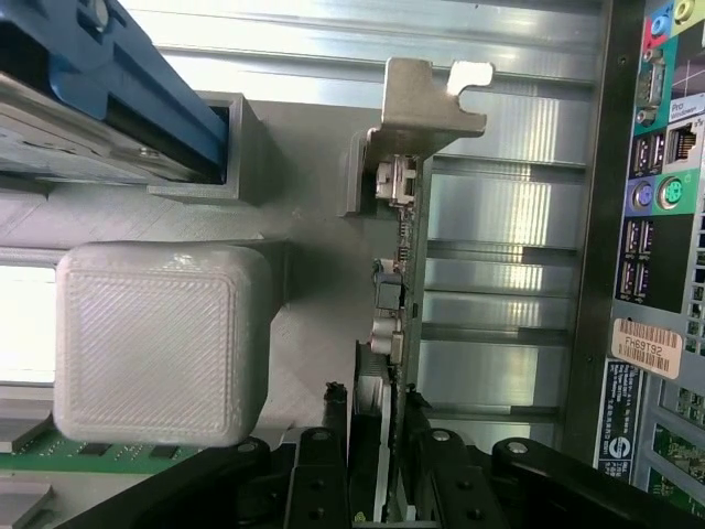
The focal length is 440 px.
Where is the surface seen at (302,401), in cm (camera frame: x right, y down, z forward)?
(-2.3, 6.2, 20.4)

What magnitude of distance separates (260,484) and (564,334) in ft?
0.564

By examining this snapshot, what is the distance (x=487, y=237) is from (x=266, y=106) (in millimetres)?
119

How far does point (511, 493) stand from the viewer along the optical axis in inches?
3.71

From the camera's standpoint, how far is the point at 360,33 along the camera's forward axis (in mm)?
198

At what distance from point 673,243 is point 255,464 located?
0.168 metres

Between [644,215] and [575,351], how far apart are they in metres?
0.067

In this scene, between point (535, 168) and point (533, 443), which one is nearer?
point (533, 443)

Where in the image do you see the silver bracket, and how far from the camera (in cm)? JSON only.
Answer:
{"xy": [424, 94], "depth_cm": 7.8}

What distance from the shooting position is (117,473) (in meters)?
0.174

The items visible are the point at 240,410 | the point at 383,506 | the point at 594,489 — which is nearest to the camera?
the point at 240,410

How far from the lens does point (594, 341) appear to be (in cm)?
19.8

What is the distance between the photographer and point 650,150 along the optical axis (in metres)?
0.178

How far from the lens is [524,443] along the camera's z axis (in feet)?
0.335

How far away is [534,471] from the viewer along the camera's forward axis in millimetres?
92

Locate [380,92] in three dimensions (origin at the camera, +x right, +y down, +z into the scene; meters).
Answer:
(0.013, -0.082, 0.201)

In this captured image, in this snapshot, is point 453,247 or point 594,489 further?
point 453,247

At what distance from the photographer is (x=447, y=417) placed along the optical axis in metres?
0.213
